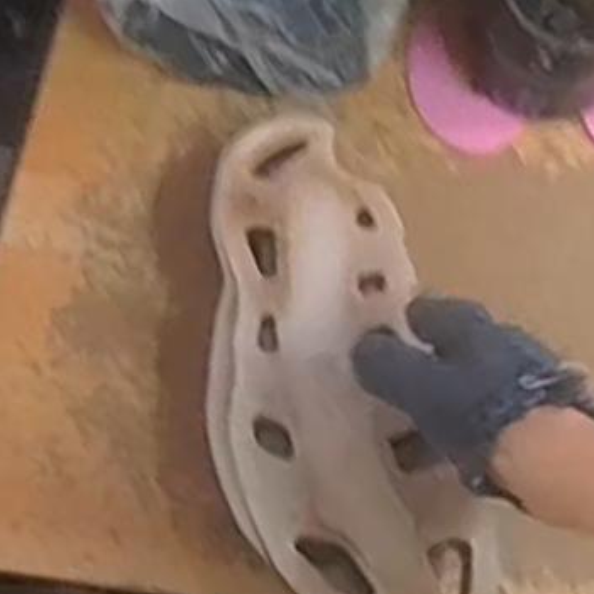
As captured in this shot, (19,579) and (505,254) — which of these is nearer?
(19,579)

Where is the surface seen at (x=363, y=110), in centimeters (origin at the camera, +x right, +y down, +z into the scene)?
(4.1, -11.5, 73.4)

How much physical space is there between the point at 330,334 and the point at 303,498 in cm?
8.8

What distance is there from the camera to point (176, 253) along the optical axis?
0.680m

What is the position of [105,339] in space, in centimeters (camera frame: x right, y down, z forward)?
(-10.5, 2.3, 65.2)

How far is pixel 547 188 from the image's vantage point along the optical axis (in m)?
0.720

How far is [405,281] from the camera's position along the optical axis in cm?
62.7

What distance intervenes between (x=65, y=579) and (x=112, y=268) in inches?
6.90

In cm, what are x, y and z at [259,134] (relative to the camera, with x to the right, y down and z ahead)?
(-2.1, -9.1, 66.6)

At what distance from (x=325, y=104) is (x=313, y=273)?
0.457 feet

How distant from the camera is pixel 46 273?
663mm

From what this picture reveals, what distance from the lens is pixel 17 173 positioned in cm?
69.0

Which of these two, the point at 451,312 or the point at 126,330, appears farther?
the point at 126,330

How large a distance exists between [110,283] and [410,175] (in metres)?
0.192

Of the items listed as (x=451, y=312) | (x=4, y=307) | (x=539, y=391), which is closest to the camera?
(x=539, y=391)

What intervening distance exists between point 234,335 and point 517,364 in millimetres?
170

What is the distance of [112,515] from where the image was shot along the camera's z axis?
60.9 cm

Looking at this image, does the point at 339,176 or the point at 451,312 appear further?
the point at 339,176

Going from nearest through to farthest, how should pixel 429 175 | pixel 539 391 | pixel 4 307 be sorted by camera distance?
pixel 539 391, pixel 4 307, pixel 429 175

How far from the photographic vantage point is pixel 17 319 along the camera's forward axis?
0.650 m

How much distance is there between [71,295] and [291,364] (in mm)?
139

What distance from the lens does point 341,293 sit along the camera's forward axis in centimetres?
62.4

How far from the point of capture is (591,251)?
0.705m
